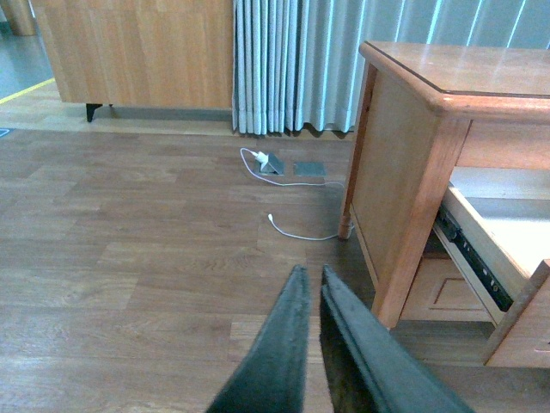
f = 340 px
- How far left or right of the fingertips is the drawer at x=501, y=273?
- 228 millimeters right, roughly.
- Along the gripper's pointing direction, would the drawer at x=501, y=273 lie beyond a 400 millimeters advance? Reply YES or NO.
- NO
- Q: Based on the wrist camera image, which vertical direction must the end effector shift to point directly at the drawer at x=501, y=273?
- Camera frame says down.
